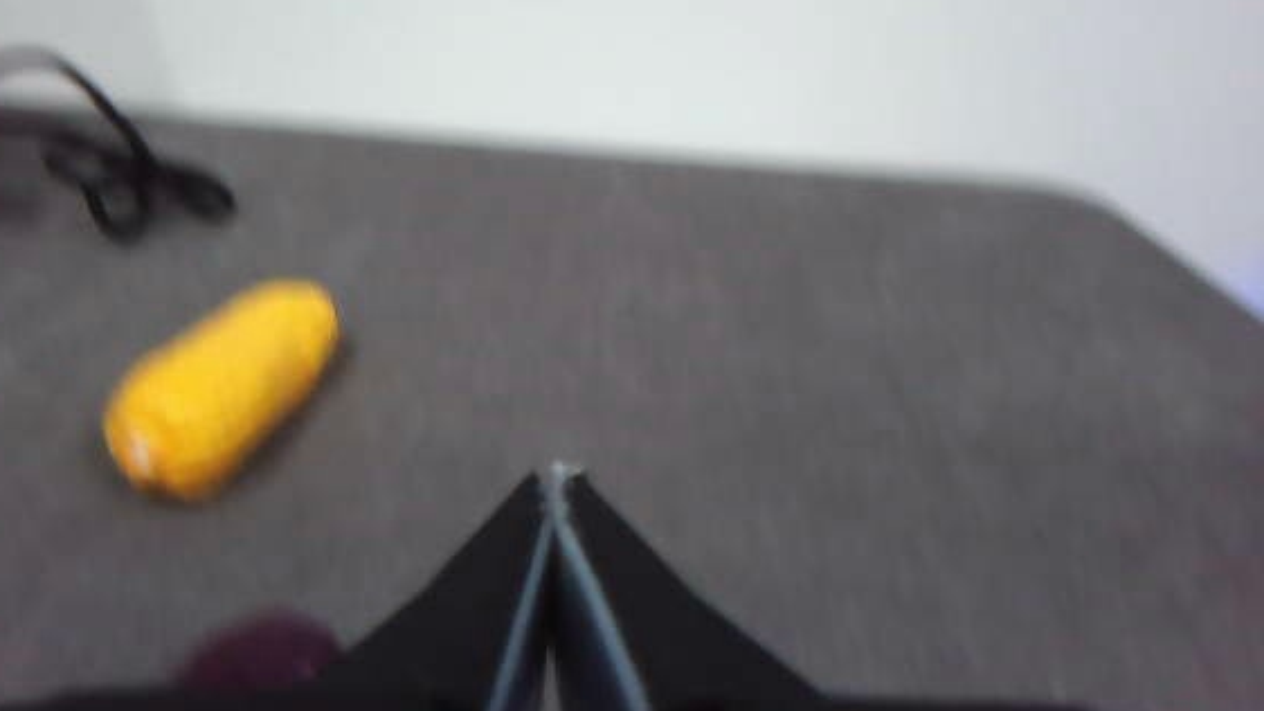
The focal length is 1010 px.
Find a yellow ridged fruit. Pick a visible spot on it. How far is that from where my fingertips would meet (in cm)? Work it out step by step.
Where the fingertips would meet: at (561, 495), depth: about 13.4 cm
Yellow ridged fruit: at (201, 399), depth: about 35.3 cm
Ahead = object depth - fingertip depth = 35.3 - 13.4 = 21.9 cm
Right of the fingertips: about -12.5 cm
Down from the fingertips: about 0.9 cm
Straight-line distance = sqrt(ahead^2 + right^2 + down^2) = sqrt(21.9^2 + (-12.5)^2 + 0.9^2) = 25.2 cm
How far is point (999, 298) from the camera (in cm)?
58.9
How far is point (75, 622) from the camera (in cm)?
30.4
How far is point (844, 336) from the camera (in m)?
0.527
